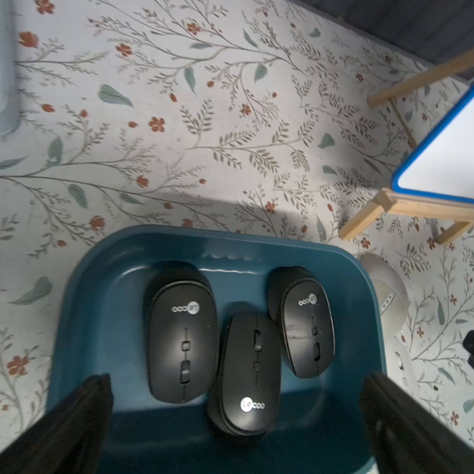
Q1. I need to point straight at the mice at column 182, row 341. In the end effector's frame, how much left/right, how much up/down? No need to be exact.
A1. 0.04m to the left, 0.07m down

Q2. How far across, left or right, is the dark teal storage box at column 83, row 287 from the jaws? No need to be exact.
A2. 0.10m to the left

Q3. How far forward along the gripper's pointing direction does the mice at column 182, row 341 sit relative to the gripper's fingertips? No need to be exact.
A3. Approx. 0.09m

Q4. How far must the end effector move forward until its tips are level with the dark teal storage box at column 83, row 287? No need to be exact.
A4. Approx. 0.08m

